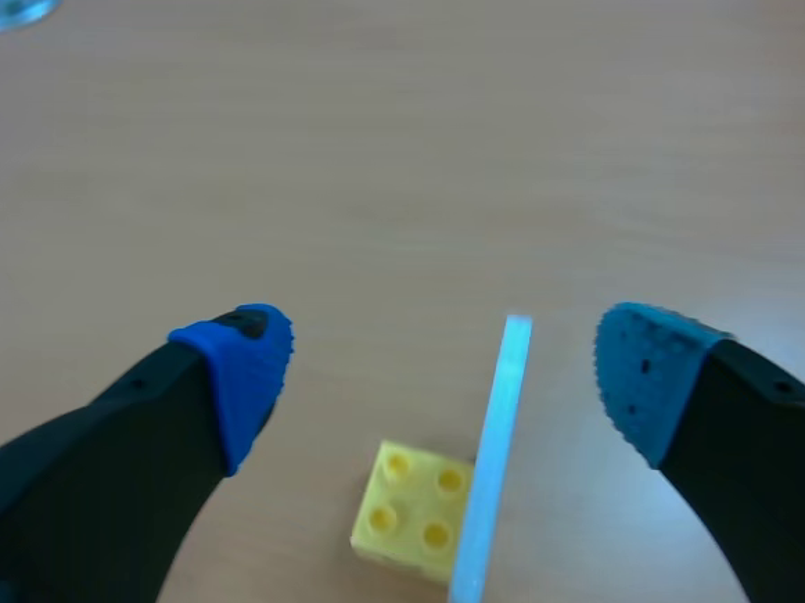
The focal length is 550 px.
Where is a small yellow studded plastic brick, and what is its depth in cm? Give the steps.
Pixel: (406, 527)
Opposite edges: (397, 566), (431, 453)
Size in the image = sqrt((431 - 397)^2 + (566 - 453)^2) = 118 px
Physical size ≈ 3.2 cm
Depth = focal length * physical size / size in the image = 550 * 3.2 / 118 = 14.9 cm
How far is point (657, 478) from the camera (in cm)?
17.3
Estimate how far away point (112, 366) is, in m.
0.209
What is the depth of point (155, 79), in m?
0.316
